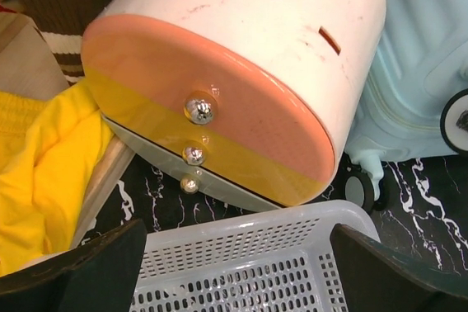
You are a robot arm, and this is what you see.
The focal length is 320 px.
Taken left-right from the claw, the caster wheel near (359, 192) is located 15 cm right.
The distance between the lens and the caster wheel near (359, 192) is 42 cm.
